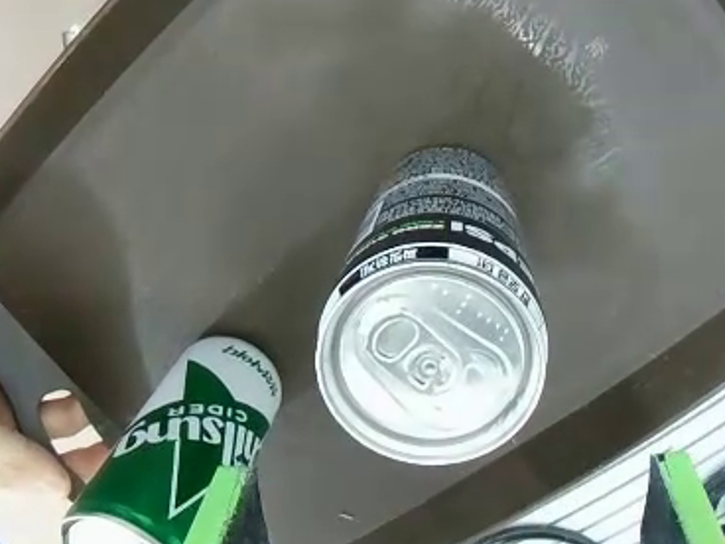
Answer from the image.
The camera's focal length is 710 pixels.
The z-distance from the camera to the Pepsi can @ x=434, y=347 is 16.9 centimeters.
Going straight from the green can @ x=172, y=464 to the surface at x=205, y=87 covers 15.6 centimeters.
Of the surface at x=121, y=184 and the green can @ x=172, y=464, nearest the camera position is the green can @ x=172, y=464.
